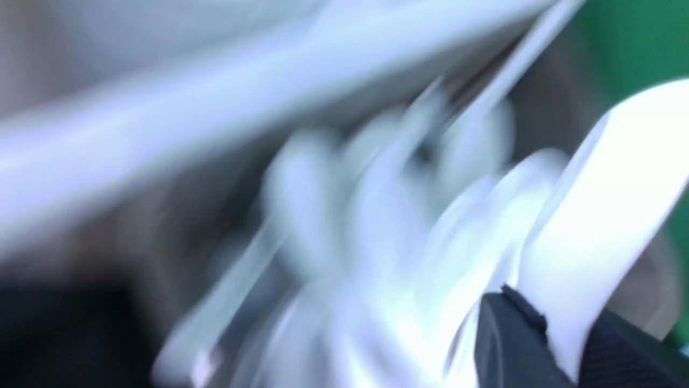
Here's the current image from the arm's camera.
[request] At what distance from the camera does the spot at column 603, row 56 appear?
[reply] 32.1 centimeters
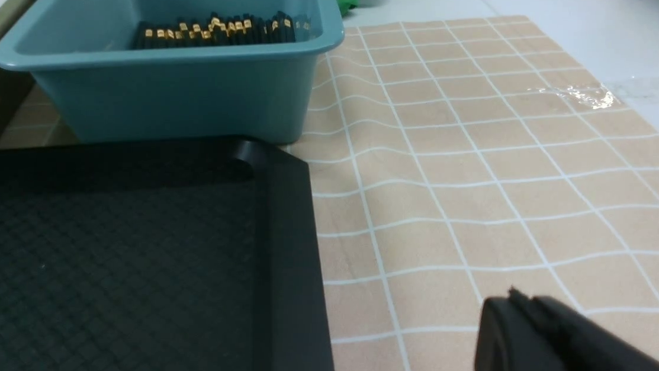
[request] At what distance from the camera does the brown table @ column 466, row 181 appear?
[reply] 38.2 centimeters
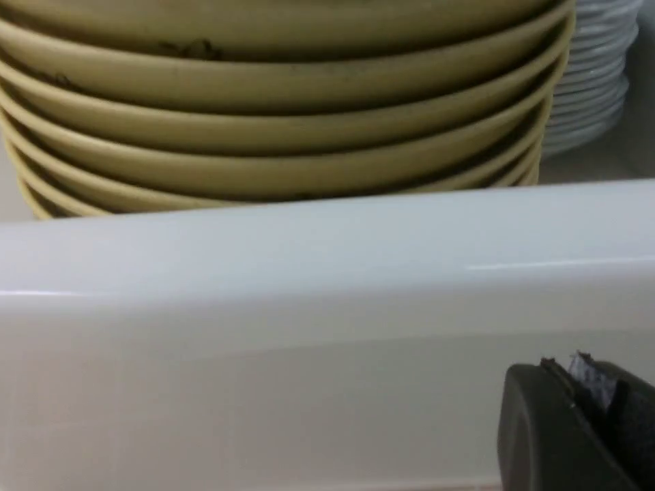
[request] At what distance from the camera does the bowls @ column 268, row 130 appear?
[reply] 16.1 centimeters
